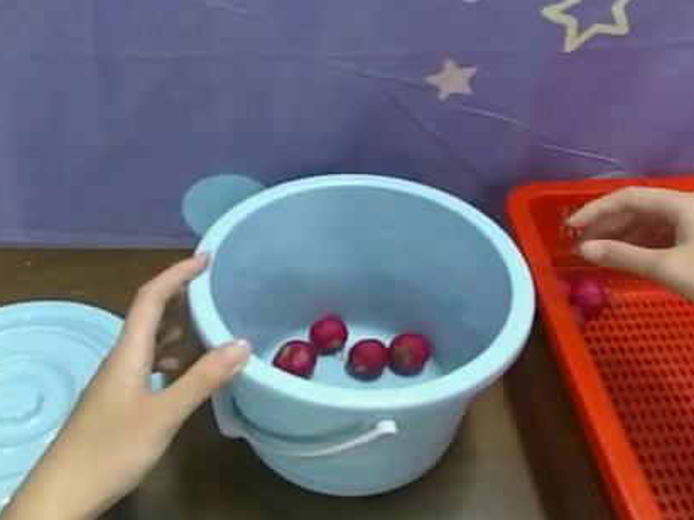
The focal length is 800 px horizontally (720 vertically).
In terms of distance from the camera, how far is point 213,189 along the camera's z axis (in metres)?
0.645

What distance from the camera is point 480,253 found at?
49.1 cm

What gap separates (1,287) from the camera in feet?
2.141

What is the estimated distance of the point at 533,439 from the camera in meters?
0.564

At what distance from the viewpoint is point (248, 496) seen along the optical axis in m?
0.523

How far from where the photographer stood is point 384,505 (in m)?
0.530

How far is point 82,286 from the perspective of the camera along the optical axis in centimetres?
65.4

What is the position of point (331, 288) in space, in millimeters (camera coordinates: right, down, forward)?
(-12, 22, 589)

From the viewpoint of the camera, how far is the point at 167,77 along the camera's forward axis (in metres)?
0.571

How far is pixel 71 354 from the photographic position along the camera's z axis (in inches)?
22.66
